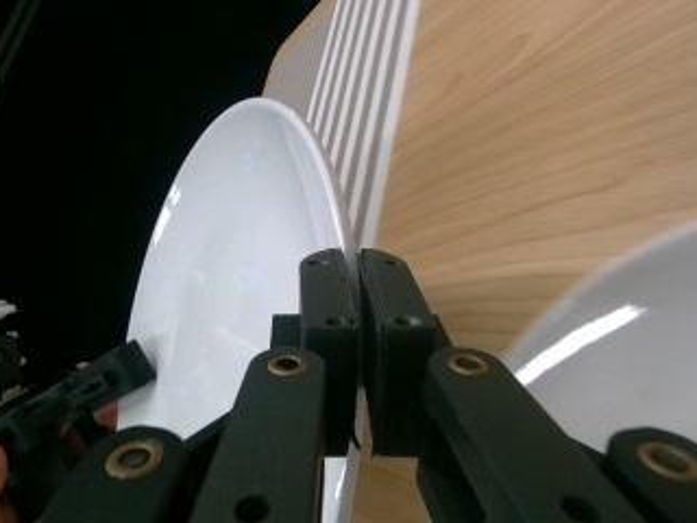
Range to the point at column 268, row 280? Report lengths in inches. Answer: 7.3 inches.
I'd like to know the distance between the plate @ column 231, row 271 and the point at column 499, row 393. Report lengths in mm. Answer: Around 160 millimeters, point to point.
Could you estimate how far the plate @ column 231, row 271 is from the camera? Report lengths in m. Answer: About 0.207 meters from the camera.
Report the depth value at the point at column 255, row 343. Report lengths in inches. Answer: 7.3 inches, roughly.
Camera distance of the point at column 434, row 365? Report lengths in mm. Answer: 71 millimeters.
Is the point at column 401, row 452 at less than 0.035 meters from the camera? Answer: No.
